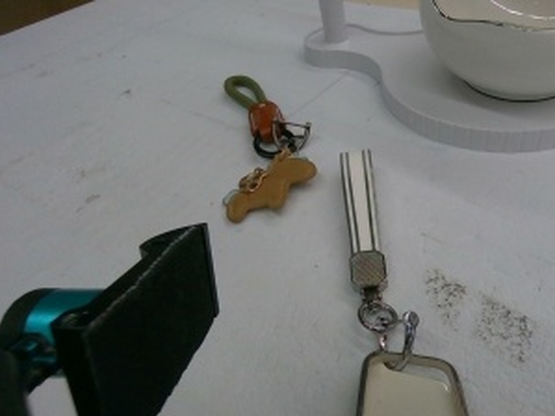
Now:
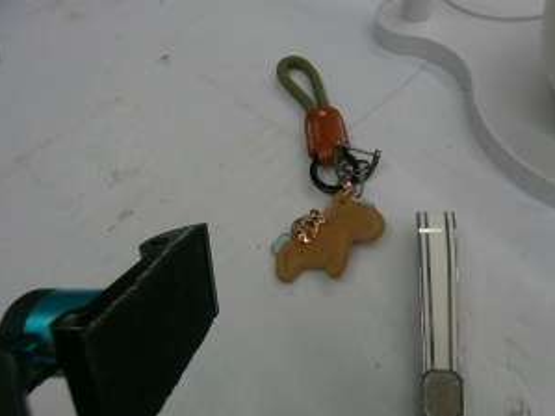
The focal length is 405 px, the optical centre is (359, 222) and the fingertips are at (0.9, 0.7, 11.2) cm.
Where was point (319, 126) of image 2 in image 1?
[260, 113]
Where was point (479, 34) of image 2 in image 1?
[387, 44]
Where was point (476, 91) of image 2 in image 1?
[385, 77]
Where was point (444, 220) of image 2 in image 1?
[361, 155]
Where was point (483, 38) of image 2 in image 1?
[390, 46]
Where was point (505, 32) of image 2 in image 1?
[408, 41]
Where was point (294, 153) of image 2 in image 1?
[240, 139]
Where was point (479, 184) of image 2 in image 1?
[393, 139]
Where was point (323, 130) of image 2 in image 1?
[263, 116]
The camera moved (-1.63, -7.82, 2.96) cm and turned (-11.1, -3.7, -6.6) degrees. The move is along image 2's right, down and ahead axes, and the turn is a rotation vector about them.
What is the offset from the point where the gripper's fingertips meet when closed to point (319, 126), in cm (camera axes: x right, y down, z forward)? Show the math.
In image 1: (260, 113)
Lens distortion: small
Without the rotation = (260, 113) rotated by (11.1, 3.7, 6.6) degrees = (299, 15)
Disparity in y = 15 - 126 = -111 px
Pixels from centre = 15 - 222 = -207 px
Depth = (focal length * move down - pixels from centre * move ahead) / disparity = (405 * (-7.82) - (-207) * 2.96) / (-111) = (-3167.1 - (-612.72)) / (-111) = -2554.38 / (-111) = 23.0 cm
Right of the camera = (x - centre x) * depth / focal length = (319 - 359) * 23.0 / 405 = -2.3 cm
Down from the camera = (y - centre y) * depth / focal length = (126 - 222) * 23.0 / 405 = -5.5 cm
From the fingertips = (right, down, depth) - fingertips = (-2.3, -5.5, 23.0) - (0.9, 0.7, 11.2) = (-3.2, -6.2, 11.8) cm
Would closing now pinch that exact spot? no
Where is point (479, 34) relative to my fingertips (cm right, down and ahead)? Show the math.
In image 1: (387, 44)
Lens distortion: small
Without the rotation = (387, 44) rotated by (11.1, 3.7, 6.6) degrees = (446, -55)
Disparity in y = -55 - 34 = -89 px
Pixels from centre = -55 - 222 = -277 px
Depth = (focal length * move down - pixels from centre * move ahead) / disparity = (405 * (-7.82) - (-277) * 2.96) / (-89) = (-3167.1 - (-819.92)) / (-89) = -2347.18 / (-89) = 26.4 cm
Right of the camera = (x - centre x) * depth / focal length = (479 - 359) * 26.4 / 405 = 7.8 cm
Down from the camera = (y - centre y) * depth / focal length = (34 - 222) * 26.4 / 405 = -12.3 cm
From the fingertips = (right, down, depth) - fingertips = (7.8, -12.3, 26.4) - (0.9, 0.7, 11.2) = (6.9, -13.0, 15.2) cm
Would closing now pinch that exact spot? no
